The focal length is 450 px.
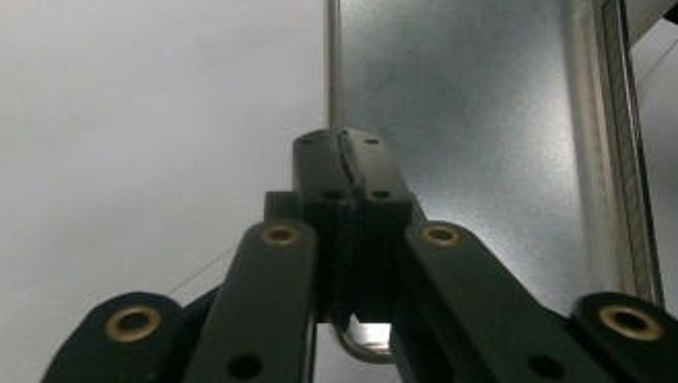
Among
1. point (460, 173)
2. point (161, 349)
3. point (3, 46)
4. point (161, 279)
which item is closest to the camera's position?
point (161, 349)

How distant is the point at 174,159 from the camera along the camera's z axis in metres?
0.23

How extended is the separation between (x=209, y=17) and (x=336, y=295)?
0.29m

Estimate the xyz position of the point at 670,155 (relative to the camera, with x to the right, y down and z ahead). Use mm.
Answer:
(232, -25, 331)

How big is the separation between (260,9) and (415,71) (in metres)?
0.24

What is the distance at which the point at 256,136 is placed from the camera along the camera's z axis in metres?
0.26

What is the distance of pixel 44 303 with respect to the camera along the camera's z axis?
172 millimetres

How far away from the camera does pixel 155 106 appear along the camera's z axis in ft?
0.84

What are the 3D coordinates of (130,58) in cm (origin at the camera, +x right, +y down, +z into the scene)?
(-13.2, -8.4, 27.6)

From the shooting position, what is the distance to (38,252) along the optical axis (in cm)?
18.5

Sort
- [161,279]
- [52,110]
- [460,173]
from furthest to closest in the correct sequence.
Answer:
[52,110]
[161,279]
[460,173]

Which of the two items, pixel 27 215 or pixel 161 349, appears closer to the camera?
pixel 161 349

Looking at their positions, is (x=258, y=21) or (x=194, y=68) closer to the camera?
(x=194, y=68)

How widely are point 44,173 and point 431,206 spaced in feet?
0.62

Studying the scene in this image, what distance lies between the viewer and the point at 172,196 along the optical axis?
219mm

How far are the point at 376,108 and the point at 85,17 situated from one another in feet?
0.84

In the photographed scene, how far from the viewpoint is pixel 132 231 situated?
0.662ft

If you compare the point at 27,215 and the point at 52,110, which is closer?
the point at 27,215

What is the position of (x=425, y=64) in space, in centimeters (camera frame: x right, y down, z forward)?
(2.7, -4.0, 14.4)

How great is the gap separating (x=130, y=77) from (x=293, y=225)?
0.762ft

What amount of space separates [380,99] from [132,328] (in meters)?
0.10

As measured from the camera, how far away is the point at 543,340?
57 millimetres

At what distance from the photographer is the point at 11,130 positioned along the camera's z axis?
22.1cm
